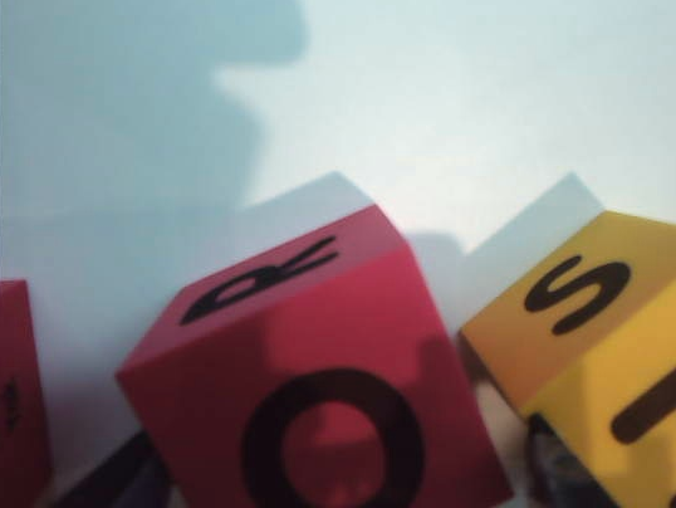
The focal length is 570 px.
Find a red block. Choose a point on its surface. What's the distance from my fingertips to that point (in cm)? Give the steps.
Where the fingertips would meet: at (350, 436), depth ~ 9.5 cm
Red block: at (299, 379), depth ~ 9.2 cm
Ahead = object depth - fingertip depth = 9.2 - 9.5 = -0.3 cm
Right of the fingertips ~ -0.8 cm
Down from the fingertips ~ -1.0 cm
Straight-line distance = sqrt(ahead**2 + right**2 + down**2) = sqrt((-0.3)**2 + (-0.8)**2 + (-1.0)**2) = 1.3 cm
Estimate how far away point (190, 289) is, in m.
0.132
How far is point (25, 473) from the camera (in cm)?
12.6
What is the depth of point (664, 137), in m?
0.153
